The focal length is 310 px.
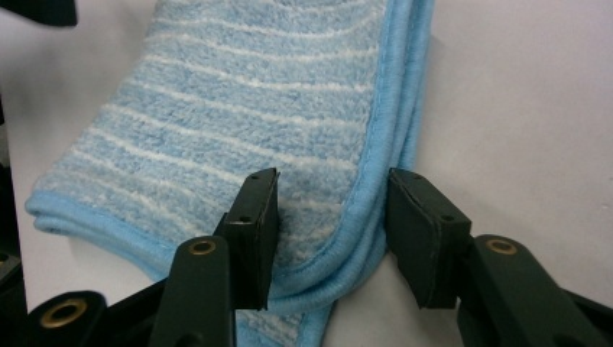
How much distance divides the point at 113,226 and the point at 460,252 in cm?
11.4

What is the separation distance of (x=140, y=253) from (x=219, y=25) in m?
0.11

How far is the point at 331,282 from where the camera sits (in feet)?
0.29

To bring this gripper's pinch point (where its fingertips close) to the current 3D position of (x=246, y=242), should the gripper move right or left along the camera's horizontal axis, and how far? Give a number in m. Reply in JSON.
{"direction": "left", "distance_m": 0.023}

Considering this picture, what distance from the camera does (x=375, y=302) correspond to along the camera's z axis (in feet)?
0.34

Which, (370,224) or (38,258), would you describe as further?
(38,258)

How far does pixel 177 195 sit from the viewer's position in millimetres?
118

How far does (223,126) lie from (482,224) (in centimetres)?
10.5

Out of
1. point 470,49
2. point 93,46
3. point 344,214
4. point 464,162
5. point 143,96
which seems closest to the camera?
point 344,214

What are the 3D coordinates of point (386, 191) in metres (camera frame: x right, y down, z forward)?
(0.025, 0.005, 0.094)

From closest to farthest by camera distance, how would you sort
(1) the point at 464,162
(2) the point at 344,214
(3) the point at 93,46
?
1. (2) the point at 344,214
2. (1) the point at 464,162
3. (3) the point at 93,46

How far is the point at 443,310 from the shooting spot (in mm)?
98

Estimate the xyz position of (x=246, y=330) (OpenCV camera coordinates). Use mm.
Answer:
(-17, 46, 93)

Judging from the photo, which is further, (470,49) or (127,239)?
(470,49)

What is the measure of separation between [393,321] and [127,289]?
0.322 feet

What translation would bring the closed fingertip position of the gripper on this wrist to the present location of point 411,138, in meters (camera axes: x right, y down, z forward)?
(0.031, -0.022, 0.006)

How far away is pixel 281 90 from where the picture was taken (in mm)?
131

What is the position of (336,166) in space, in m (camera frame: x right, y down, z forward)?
(0.010, -0.002, 0.100)

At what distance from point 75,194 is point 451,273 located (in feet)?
0.46

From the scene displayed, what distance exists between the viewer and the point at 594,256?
0.306ft

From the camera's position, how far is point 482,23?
141mm

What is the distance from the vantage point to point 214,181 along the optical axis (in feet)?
0.39

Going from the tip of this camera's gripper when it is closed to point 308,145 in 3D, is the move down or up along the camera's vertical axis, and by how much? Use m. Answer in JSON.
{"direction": "up", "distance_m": 0.018}

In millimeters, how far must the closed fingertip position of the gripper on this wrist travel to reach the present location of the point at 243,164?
35

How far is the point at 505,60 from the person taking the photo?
130mm

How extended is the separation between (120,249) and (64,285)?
0.160 ft

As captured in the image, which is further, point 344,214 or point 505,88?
point 505,88
